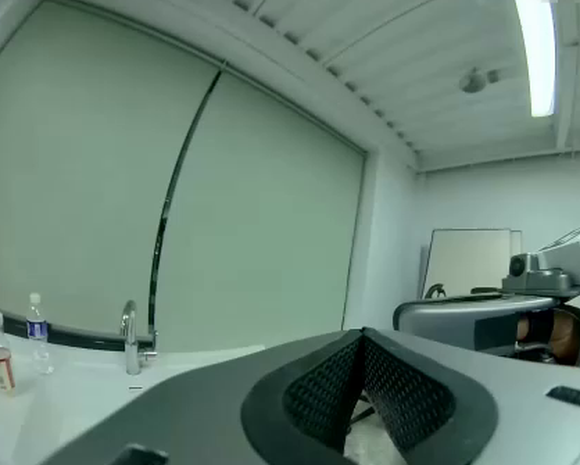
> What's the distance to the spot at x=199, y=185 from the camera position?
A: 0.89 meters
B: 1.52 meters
B
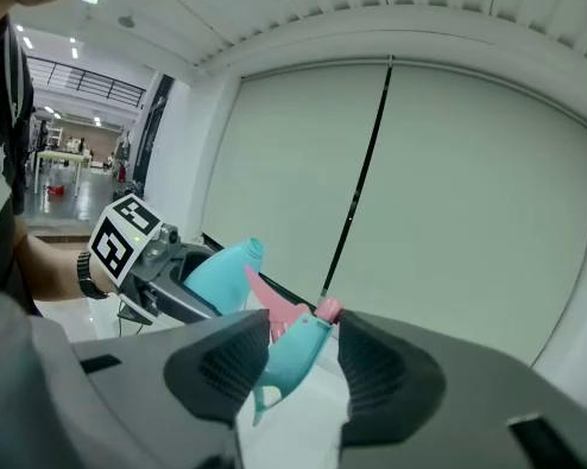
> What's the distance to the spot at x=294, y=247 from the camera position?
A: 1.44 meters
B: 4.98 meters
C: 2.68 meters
A
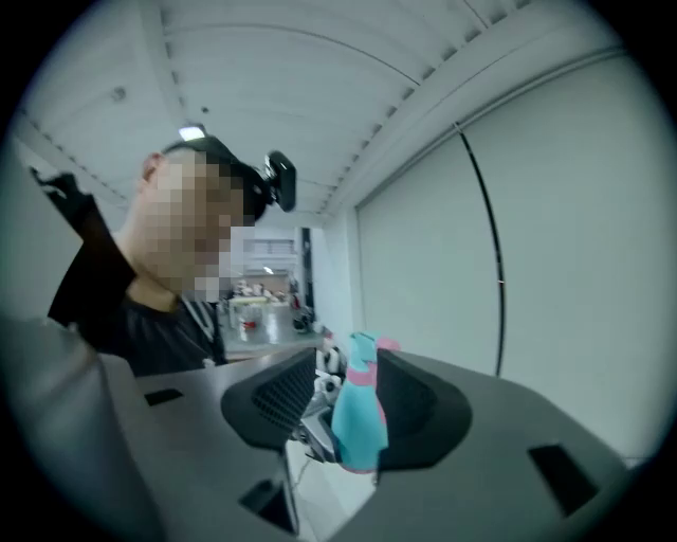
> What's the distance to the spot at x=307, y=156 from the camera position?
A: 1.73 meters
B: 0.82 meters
A
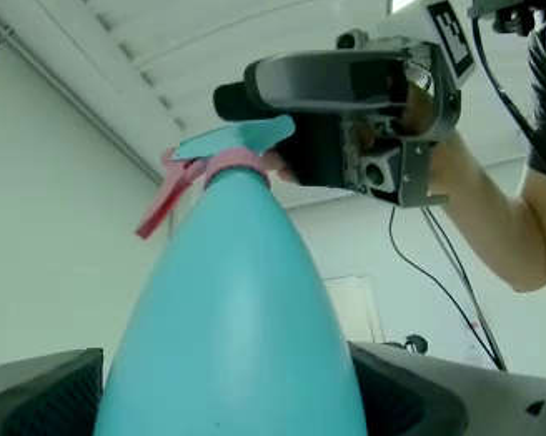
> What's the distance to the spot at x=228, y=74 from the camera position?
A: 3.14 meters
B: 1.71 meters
B
